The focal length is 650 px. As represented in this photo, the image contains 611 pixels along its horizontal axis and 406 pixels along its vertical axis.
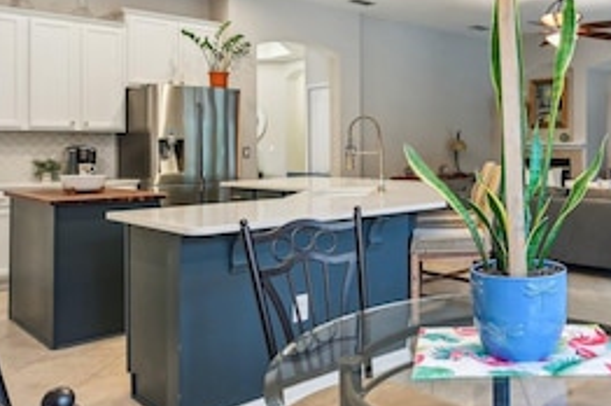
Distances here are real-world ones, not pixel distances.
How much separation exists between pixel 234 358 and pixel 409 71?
20.7 ft

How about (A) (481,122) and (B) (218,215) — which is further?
(A) (481,122)

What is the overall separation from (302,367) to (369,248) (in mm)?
1723

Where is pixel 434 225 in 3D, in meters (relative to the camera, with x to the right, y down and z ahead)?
(0.72, 0.12, 3.52)

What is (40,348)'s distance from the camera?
4.17m

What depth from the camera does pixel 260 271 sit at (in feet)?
6.44

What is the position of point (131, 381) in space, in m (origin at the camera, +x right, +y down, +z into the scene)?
(-0.73, 0.79, 3.30)

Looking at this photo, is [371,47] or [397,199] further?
[371,47]

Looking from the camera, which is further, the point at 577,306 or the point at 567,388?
the point at 577,306

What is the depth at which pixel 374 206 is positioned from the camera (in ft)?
10.4

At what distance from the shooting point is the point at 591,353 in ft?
4.59

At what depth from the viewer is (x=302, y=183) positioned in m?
5.05

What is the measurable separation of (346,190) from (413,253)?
0.98m

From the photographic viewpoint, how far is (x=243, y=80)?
695 centimetres

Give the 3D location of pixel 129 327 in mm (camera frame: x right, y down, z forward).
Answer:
(-728, 539, 3237)

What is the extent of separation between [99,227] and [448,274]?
2049mm

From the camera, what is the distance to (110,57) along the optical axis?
624 centimetres

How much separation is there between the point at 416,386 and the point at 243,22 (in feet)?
19.6

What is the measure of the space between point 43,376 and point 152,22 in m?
3.70

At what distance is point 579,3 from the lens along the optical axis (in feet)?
22.0

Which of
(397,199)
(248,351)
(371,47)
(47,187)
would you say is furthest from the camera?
(371,47)

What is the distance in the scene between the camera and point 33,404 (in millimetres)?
3329

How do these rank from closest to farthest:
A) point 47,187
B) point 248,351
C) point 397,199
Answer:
point 248,351, point 397,199, point 47,187
